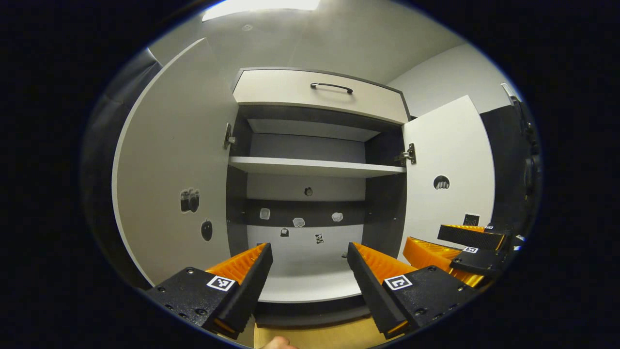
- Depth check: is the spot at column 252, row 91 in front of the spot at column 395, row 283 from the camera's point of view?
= No.
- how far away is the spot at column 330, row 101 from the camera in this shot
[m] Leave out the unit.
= 0.32
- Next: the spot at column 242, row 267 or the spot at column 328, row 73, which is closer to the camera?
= spot at column 242, row 267
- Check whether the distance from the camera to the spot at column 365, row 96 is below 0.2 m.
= No.
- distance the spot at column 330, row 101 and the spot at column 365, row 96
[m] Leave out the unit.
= 0.11
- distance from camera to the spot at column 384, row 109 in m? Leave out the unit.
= 0.34
